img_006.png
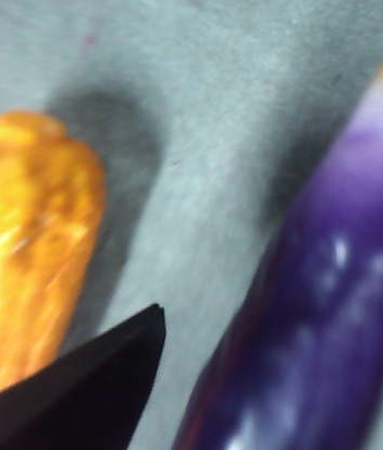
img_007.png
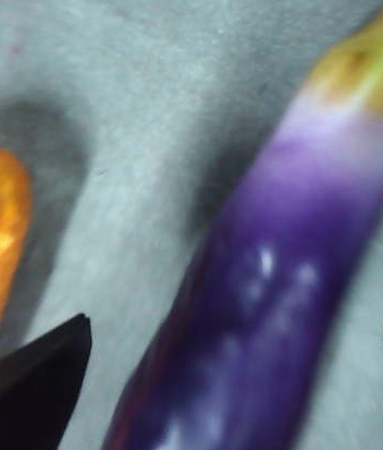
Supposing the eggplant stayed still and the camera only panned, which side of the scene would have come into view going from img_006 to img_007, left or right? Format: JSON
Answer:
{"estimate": "right"}
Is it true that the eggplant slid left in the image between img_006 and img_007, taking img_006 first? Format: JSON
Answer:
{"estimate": "yes"}
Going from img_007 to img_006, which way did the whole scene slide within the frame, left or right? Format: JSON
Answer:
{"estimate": "right"}
